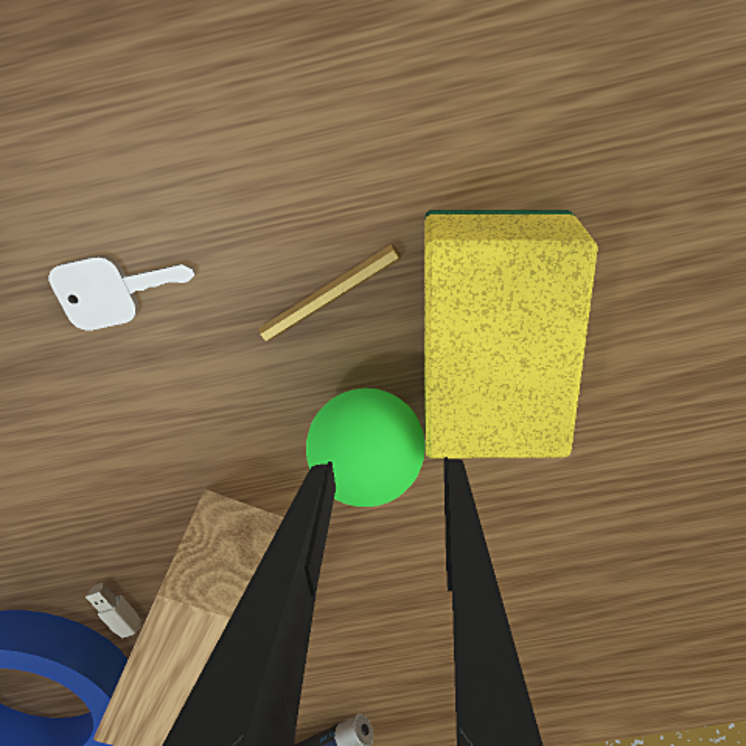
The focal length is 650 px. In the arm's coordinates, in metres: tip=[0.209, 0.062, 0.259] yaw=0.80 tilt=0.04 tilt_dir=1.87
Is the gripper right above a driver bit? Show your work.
Driver bit: pixel (330, 292)
Where the gripper would land: (406, 209)
Gap right in the picture ≈ -0.031 m
Gap up in the picture ≈ -0.030 m
Picture right, in the arm's axes = (cos(yaw), sin(yaw)) = (cos(0.80), sin(0.80)) = (0.697, 0.717)
Picture up, in the arm's axes = (-sin(yaw), cos(yaw)) = (-0.717, 0.697)
Move = gap right × picture right + gap up × picture up = -0.031 × (0.697, 0.717) + (-0.030) × (-0.717, 0.697) = (0.000, -0.043) m
New position = tip + move = (0.209, 0.062) + (0.000, -0.043) = (0.209, 0.019) m
Distance to move = √(0.000² + (-0.043)²) = 0.043 m
Lined up (within 0.02 m)? 0.043 ≥ 0.02, so no
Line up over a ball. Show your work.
Ball: pixel (367, 445)
Where the gripper would land: (406, 209)
Gap right in the picture ≈ -0.019 m
Gap up in the picture ≈ -0.077 m
Picture right, in the arm's axes = (cos(yaw), sin(yaw)) = (cos(0.80), sin(0.80)) = (0.697, 0.717)
Picture up, in the arm's axes = (-sin(yaw), cos(yaw)) = (-0.717, 0.697)
Move = gap right × picture right + gap up × picture up = -0.019 × (0.697, 0.717) + (-0.077) × (-0.717, 0.697) = (0.042, -0.067) m
New position = tip + move = (0.209, 0.062) + (0.042, -0.067) = (0.251, -0.005) m
Distance to move = √(0.042² + (-0.067)²) = 0.079 m
Lined up to begin with (within 0.02 m)? 0.079 ≥ 0.02, so no
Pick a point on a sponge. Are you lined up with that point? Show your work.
Sponge: pixel (504, 331)
Where the gripper would land: (406, 209)
Gap right in the picture ≈ 0.033 m
Gap up in the picture ≈ -0.034 m
Picture right, in the arm's axes = (cos(yaw), sin(yaw)) = (cos(0.80), sin(0.80)) = (0.697, 0.717)
Picture up, in the arm's axes = (-sin(yaw), cos(yaw)) = (-0.717, 0.697)
Move = gap right × picture right + gap up × picture up = 0.033 × (0.697, 0.717) + (-0.034) × (-0.717, 0.697) = (0.047, 0.000) m
New position = tip + move = (0.209, 0.062) + (0.047, 0.000) = (0.256, 0.062) m
Distance to move = √(0.047² + 0.000²) = 0.047 m
Lined up (within 0.02 m)? 0.047 ≥ 0.02, so no
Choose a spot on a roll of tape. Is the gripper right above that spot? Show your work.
Roll of tape: pixel (33, 651)
Where the gripper would land: (406, 209)
Gap right in the picture ≈ -0.197 m
Gap up in the picture ≈ -0.204 m
Picture right, in the arm's axes = (cos(yaw), sin(yaw)) = (cos(0.80), sin(0.80)) = (0.697, 0.717)
Picture up, in the arm's axes = (-sin(yaw), cos(yaw)) = (-0.717, 0.697)
Move = gap right × picture right + gap up × picture up = -0.197 × (0.697, 0.717) + (-0.204) × (-0.717, 0.697) = (0.009, -0.283) m
New position = tip + move = (0.209, 0.062) + (0.009, -0.283) = (0.218, -0.221) m
Distance to move = √(0.009² + (-0.283)²) = 0.283 m
Lined up (within 0.02 m)? 0.283 ≥ 0.02, so no
